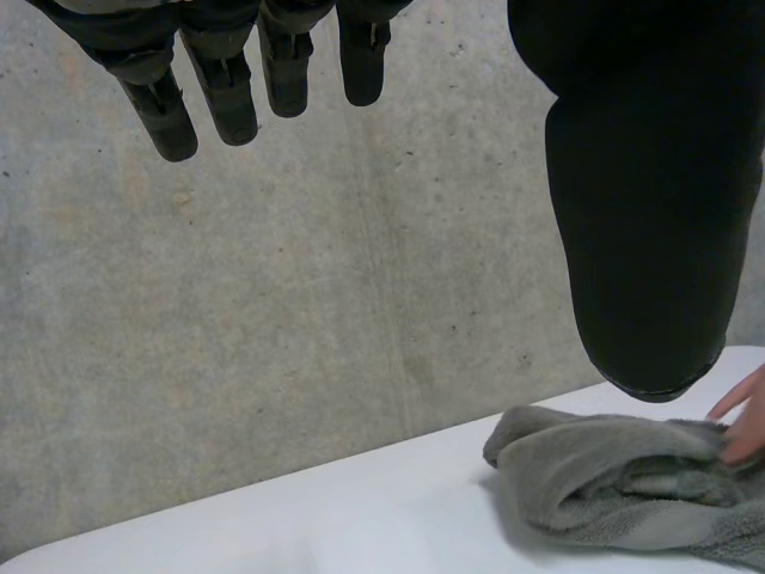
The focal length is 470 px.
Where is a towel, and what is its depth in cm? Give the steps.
Pixel: (612, 481)
Edge pixels: (619, 548), (637, 419)
Size in the image = √((637 − 619)² + (548 − 419)²) = 130 px
Real size ≈ 10.8 cm
Depth = focal length × real size / size in the image = 470 × 10.8 / 130 = 39.0 cm
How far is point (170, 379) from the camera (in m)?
0.63
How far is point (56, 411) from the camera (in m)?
0.60
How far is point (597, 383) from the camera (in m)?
0.80
